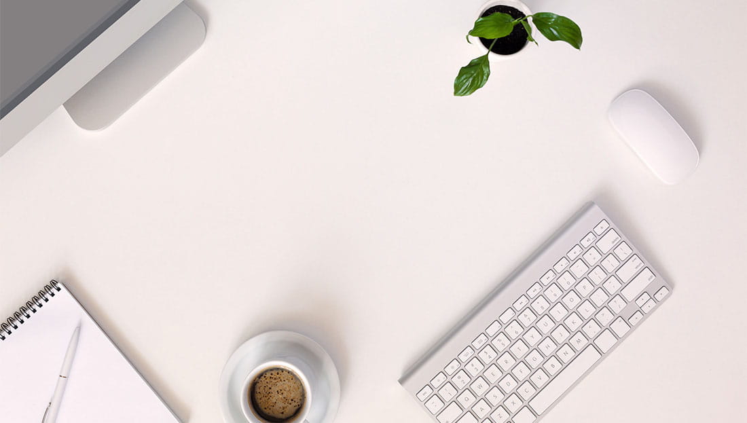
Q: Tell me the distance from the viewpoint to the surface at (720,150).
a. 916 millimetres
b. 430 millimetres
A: a.
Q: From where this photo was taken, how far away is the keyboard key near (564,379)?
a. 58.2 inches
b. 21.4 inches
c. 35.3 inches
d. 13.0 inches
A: c.
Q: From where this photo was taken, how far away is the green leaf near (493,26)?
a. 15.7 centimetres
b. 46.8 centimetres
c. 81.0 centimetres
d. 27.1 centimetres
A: c.
